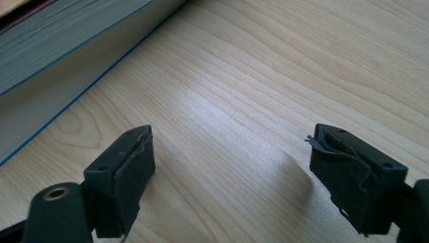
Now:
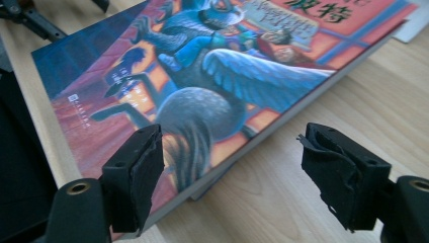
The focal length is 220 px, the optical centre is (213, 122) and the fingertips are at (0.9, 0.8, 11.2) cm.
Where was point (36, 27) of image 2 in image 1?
out of view
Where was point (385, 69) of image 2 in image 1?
out of view
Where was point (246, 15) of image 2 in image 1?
out of view
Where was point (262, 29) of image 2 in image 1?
out of view
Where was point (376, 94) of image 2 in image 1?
[262, 8]
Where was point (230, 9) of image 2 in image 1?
out of view
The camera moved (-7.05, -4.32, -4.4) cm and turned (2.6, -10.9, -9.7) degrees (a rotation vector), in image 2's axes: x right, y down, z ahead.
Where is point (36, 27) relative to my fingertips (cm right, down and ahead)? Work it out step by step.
Same point in image 1: out of view, so can't triangulate
Depth by eye ≈ 22.5 cm
Right of the camera = (x - centre x) × depth / focal length = (36 - 213) × 22.5 / 220 = -18.1 cm
Down from the camera = (y - centre y) × depth / focal length = (27 - 122) × 22.5 / 220 = -9.7 cm
Offset = (right, down, depth) - fingertips = (-18.1, -9.7, 22.5) - (0.9, 0.8, 11.2) = (-19.0, -10.5, 11.3) cm
Between the fingers? no
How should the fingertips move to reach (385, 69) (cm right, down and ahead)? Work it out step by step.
Same point in image 1: out of view, so can't triangulate
Depth by eye ≈ 21.6 cm
Right of the camera ≈ 17.1 cm
Down from the camera ≈ -5.2 cm
Offset = (right, down, depth) - fingertips = (17.1, -5.2, 21.6) - (0.9, 0.8, 11.2) = (16.2, -6.0, 10.4) cm
Between the fingers? no
